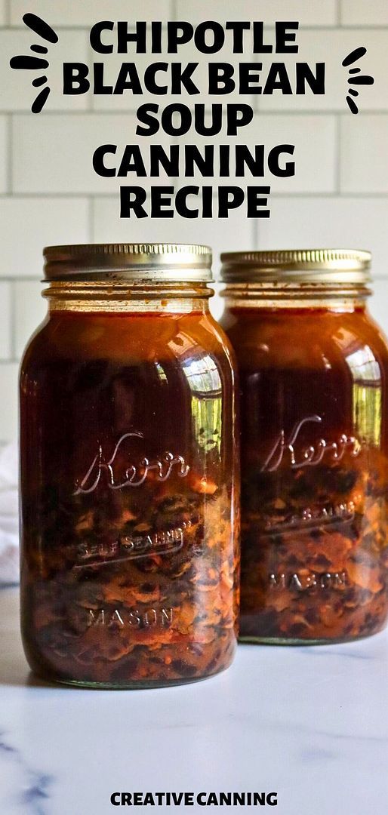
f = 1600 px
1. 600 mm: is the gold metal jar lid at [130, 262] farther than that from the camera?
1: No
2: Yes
2
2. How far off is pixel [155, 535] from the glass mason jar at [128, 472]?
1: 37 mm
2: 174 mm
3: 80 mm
1
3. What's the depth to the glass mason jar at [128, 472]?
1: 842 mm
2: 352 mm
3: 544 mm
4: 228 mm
1
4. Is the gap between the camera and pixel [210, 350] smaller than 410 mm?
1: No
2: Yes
1
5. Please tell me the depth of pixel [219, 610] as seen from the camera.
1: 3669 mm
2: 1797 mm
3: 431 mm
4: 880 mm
4
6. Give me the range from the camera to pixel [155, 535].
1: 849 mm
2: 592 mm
1
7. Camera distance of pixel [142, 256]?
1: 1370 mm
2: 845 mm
2
